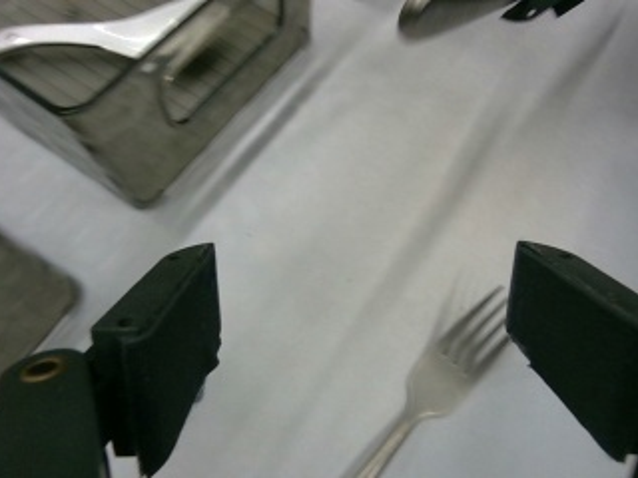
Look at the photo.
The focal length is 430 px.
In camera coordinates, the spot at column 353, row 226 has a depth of 8.6 inches.
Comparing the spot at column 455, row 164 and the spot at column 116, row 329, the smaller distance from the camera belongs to the spot at column 116, row 329.
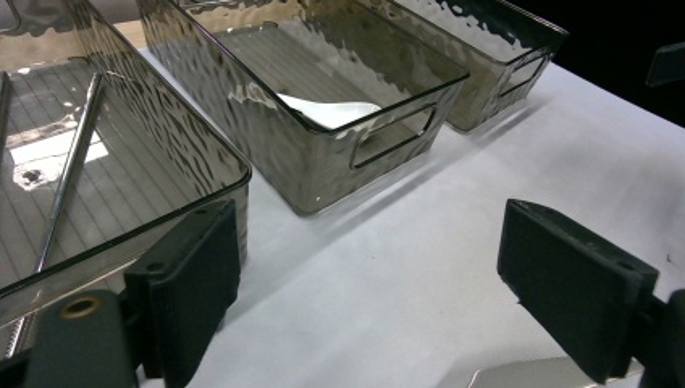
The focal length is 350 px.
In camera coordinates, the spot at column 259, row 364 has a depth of 7.0 inches.
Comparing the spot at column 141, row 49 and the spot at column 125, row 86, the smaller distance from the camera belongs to the spot at column 125, row 86.
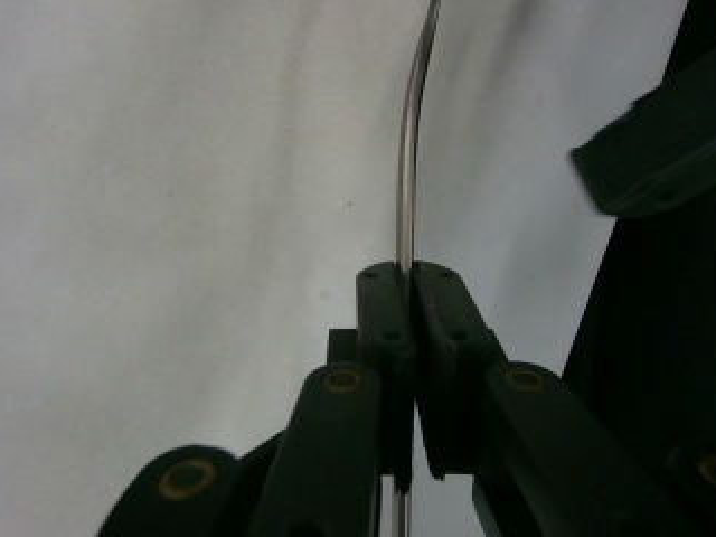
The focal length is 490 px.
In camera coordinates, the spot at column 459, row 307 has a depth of 3.4 inches.
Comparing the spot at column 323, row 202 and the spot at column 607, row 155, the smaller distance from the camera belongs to the spot at column 607, row 155.
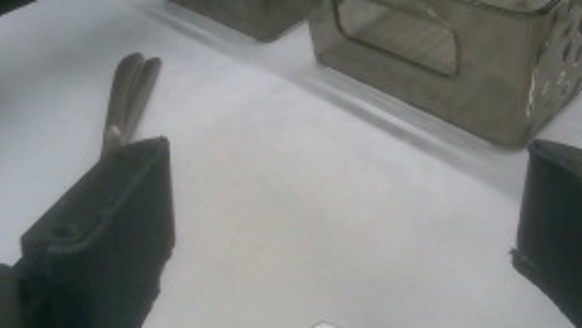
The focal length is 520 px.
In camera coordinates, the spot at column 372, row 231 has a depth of 9.4 inches.
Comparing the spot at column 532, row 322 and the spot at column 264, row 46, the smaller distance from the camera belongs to the spot at column 532, row 322.
